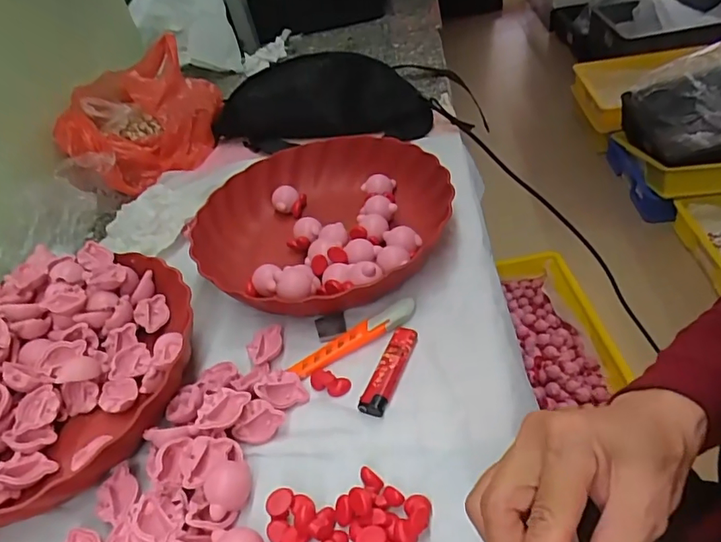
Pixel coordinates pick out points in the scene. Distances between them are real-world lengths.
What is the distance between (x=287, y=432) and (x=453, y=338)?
0.142m

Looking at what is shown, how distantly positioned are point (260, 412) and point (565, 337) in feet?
3.161

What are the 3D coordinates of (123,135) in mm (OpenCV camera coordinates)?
(-307, -175, 659)

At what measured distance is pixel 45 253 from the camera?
1.560 feet

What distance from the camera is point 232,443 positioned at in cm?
34.0

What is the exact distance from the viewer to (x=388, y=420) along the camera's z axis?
1.155 feet

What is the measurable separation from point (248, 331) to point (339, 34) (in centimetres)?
77.5

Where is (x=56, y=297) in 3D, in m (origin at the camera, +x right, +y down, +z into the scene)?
(-0.257, 0.023, 0.430)

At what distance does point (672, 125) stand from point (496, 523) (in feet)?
5.511

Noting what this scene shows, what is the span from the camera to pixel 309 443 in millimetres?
349

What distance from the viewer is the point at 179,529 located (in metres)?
0.305

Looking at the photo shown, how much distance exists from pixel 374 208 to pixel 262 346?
17.2 cm

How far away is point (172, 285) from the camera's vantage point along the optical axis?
17.89 inches

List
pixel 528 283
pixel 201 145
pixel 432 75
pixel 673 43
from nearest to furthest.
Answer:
pixel 201 145 → pixel 432 75 → pixel 528 283 → pixel 673 43

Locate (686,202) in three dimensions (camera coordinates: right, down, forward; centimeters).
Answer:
(89.8, -18.8, 140.5)

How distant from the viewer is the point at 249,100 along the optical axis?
69.3 cm

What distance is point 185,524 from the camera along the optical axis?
30.4cm

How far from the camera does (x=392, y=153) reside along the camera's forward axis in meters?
0.535

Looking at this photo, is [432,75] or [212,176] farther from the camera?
[432,75]

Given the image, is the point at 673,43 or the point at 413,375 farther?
the point at 673,43

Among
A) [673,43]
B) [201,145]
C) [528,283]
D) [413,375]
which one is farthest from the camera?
[673,43]

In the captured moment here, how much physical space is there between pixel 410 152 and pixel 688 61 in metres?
1.538
